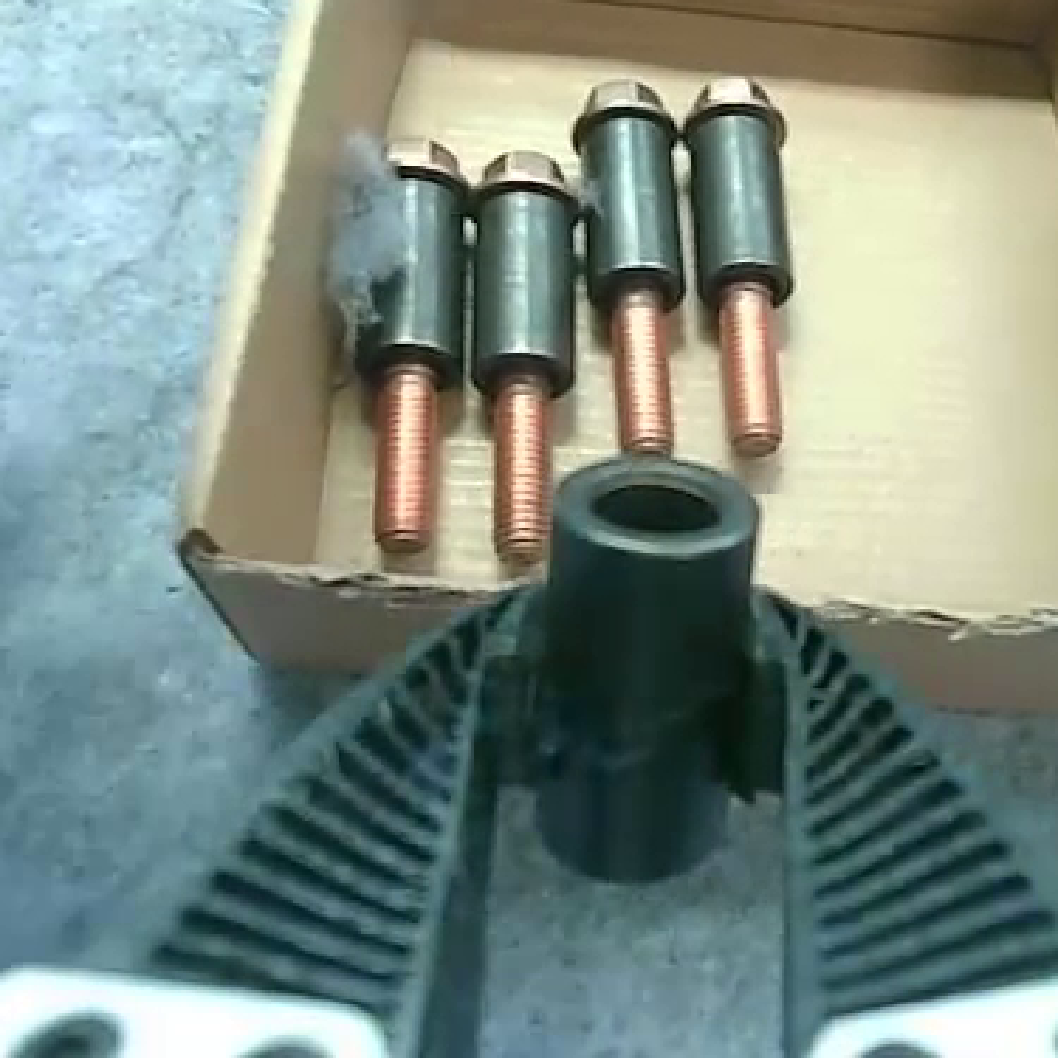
Query: How wide do my fingers need to spread to hold the black sleeve at (653,582)? Use a full sentence.
Result: A grasp on the black sleeve at (653,582) requires a jaw opening of about 2.0cm.
Query: How long is the black sleeve at (653,582) at its longest point? Use a full sentence.
Result: Measured end to end, the black sleeve at (653,582) is approximately 3.8cm.
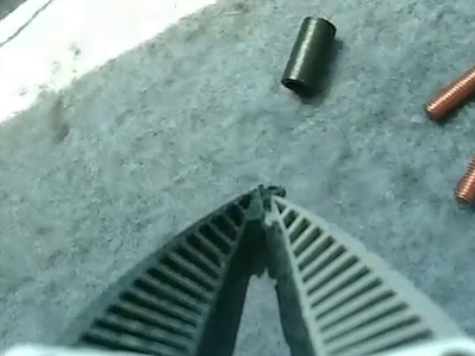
Query: How wide do my fingers need to spread to hold the loose black sleeve at (308,56)? Use a full sentence.
Result: A grasp on the loose black sleeve at (308,56) requires a jaw opening of about 1.8cm.
Query: How long is the loose black sleeve at (308,56) at its longest point? Use a full sentence.
Result: Measured end to end, the loose black sleeve at (308,56) is approximately 3.8cm.
